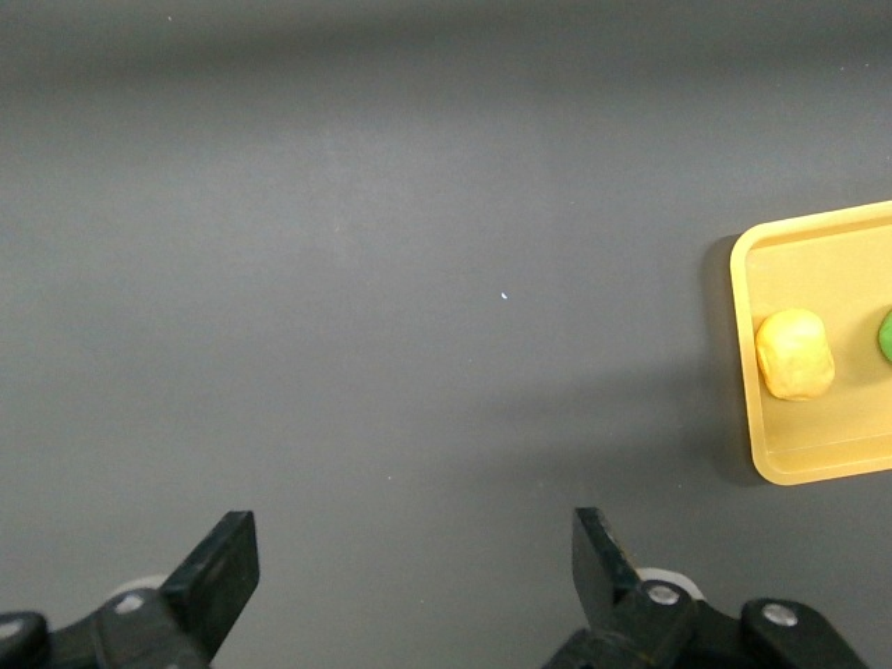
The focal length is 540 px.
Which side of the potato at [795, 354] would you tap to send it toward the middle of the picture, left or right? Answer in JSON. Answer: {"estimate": "right"}
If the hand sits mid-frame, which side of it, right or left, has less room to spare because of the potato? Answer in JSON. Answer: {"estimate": "right"}
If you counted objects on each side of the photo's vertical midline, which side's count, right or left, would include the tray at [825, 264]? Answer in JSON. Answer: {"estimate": "right"}
